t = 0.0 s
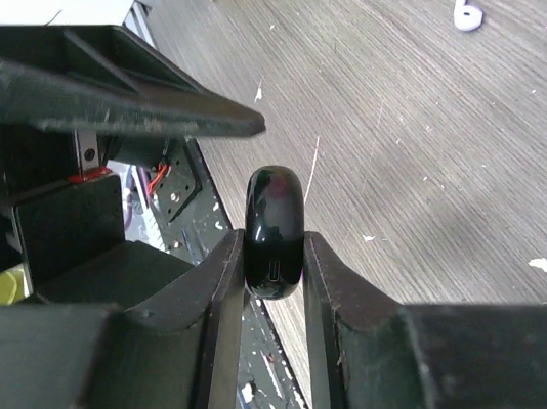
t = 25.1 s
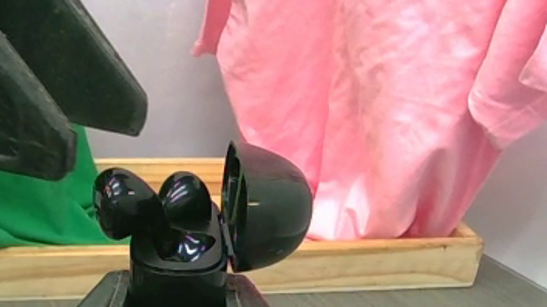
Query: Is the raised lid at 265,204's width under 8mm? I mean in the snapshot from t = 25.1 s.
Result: Nope.
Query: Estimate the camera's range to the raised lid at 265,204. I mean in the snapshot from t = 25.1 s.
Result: 120mm.
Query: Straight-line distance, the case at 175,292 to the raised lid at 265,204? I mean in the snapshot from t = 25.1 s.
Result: 25mm.
